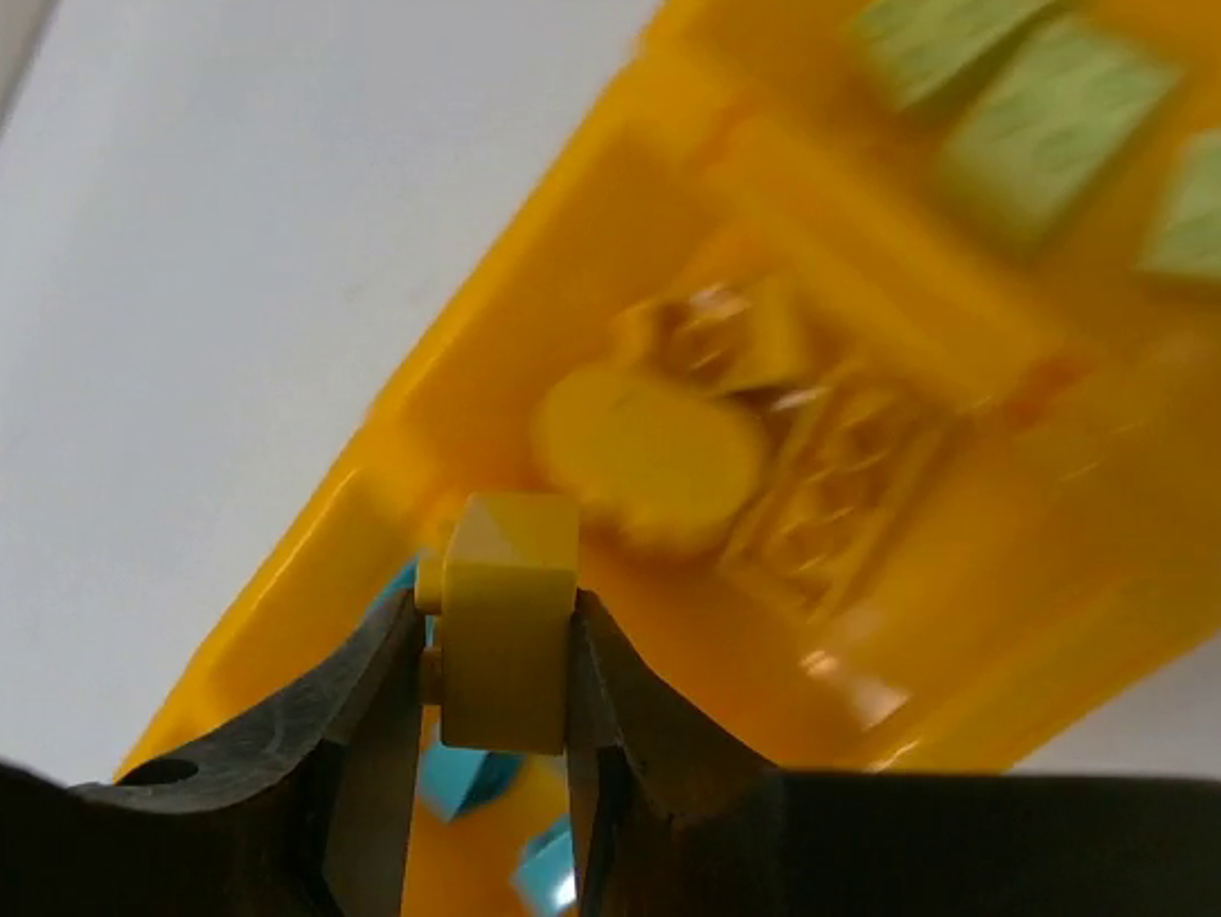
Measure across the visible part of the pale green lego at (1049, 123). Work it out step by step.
Actual size ≈ 3.4 cm
Endpoints: (998, 81), (1105, 170)
Size in pixels = √((1105 − 998)² + (170 − 81)²) = 139 px
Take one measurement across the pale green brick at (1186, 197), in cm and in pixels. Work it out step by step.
Actual size ≈ 3.0 cm
Endpoints: (1186, 149), (1186, 280)
Size in pixels = 280 − 149 = 131 px
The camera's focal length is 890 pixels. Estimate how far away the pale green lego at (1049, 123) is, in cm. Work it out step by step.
Depth = focal length × actual size / size in pixels = 890 × 3.4 / 139 = 21.8 cm
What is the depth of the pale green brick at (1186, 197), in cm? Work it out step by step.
Depth = focal length × actual size / size in pixels = 890 × 3.0 / 131 = 20.4 cm
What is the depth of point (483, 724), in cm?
13.7
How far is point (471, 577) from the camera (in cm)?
12.9
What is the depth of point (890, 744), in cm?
21.3
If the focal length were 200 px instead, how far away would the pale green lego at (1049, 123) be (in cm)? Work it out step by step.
Depth = focal length × actual size / size in pixels = 200 × 3.4 / 139 = 4.9 cm
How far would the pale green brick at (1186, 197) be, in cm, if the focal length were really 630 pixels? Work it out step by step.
Depth = focal length × actual size / size in pixels = 630 × 3.0 / 131 = 14.4 cm
